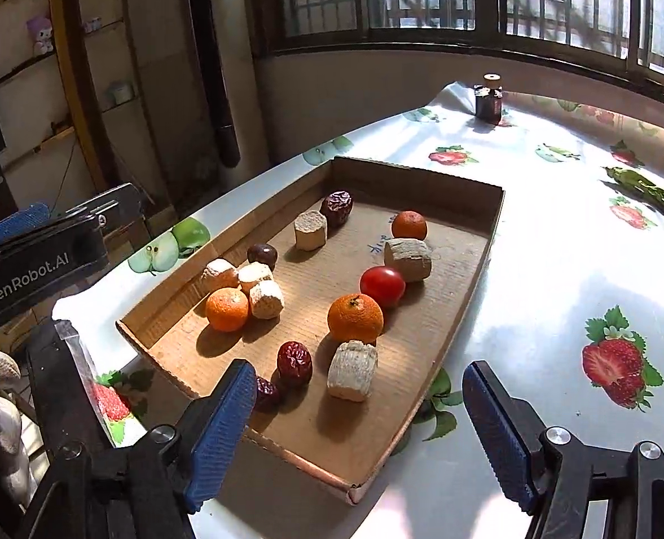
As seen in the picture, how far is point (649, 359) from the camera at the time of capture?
0.16m

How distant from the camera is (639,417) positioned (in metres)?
0.14

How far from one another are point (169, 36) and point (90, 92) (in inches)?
19.86

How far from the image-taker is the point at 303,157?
42.4cm

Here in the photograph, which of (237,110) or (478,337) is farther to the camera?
(237,110)

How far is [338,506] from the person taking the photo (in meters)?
0.14

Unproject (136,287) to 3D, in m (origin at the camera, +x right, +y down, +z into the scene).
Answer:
(-0.184, 0.016, 0.288)

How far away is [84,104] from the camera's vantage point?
1285 mm

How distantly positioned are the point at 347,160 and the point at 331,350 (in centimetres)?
23.2

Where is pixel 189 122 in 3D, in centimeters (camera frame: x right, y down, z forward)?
(-81.2, -82.1, 170.2)

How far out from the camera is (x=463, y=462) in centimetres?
15.0

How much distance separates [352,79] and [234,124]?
67.8 cm

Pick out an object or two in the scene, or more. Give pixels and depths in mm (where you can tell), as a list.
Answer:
- cardboard tray [476, 266]
- glossy tablecloth [561, 277]: 241 mm
- tomato [382, 285]: 224 mm

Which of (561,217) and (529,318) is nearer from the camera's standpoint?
(529,318)

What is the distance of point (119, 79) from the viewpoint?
4.424 ft

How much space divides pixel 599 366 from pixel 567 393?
37 millimetres

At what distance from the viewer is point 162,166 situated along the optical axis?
5.714 feet
